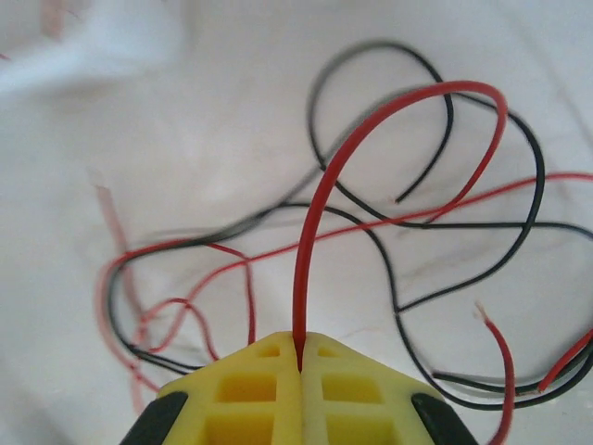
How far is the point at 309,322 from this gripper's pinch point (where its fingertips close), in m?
0.153

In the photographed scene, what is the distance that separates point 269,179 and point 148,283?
0.132 metres

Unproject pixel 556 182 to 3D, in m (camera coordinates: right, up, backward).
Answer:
(0.138, 0.021, -0.190)

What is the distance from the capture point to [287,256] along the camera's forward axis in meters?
0.245

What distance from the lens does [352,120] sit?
22.4 cm

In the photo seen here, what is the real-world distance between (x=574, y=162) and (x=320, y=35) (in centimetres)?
16.0

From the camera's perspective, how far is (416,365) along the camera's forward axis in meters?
0.220

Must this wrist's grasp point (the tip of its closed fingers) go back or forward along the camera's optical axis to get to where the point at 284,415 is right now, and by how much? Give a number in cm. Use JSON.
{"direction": "back", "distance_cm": 3.6}

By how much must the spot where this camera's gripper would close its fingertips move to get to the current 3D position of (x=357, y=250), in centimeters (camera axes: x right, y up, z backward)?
(3.8, 1.6, -13.5)

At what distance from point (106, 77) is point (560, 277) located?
0.324m

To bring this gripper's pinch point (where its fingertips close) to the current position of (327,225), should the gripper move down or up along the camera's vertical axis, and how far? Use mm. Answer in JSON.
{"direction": "up", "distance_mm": 32}

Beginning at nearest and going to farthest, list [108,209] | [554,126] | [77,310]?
[554,126] < [108,209] < [77,310]

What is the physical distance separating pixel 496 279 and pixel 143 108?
26.8 centimetres

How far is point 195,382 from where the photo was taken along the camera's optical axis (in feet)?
0.220

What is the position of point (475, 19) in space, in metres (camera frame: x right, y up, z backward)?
(0.099, 0.110, -0.196)

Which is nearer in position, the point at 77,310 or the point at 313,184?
the point at 313,184

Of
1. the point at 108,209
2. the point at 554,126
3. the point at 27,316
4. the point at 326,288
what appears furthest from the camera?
the point at 27,316

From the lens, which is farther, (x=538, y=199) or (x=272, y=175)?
(x=272, y=175)

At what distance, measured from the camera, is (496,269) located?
203 millimetres

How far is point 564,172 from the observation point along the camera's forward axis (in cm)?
18.8

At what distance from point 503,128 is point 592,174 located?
49 millimetres

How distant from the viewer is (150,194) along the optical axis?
0.280m

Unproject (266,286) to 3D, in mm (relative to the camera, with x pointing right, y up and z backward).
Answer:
(-20, -45, -252)

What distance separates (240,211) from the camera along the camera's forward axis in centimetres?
25.5

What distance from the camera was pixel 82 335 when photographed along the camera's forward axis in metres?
0.317

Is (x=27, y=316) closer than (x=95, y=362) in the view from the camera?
No

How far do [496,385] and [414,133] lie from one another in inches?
6.02
